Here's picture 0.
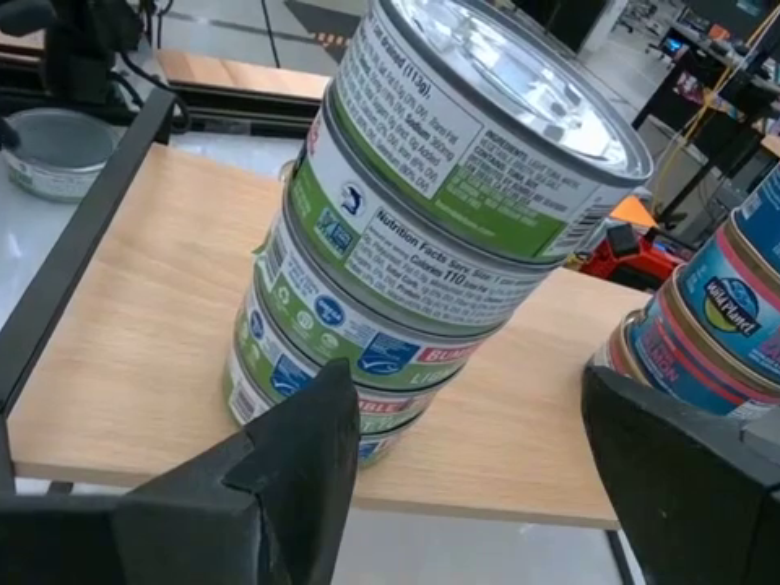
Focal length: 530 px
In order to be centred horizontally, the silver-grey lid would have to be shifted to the left.
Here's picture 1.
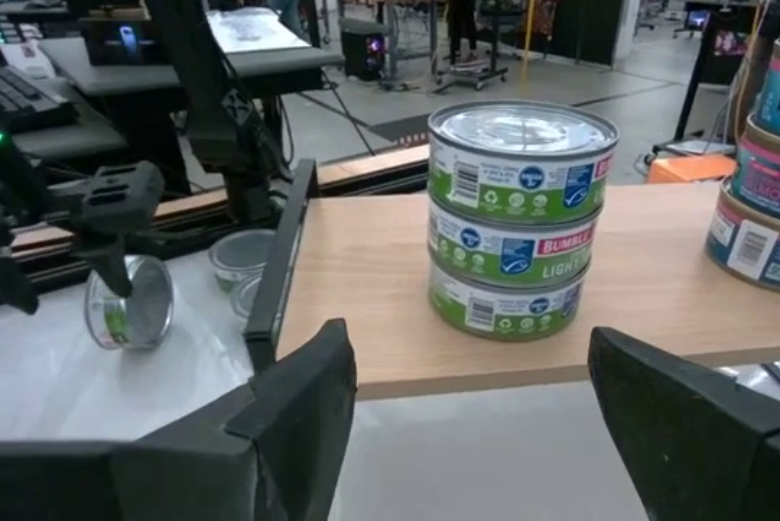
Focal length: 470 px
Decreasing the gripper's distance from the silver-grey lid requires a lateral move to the right.
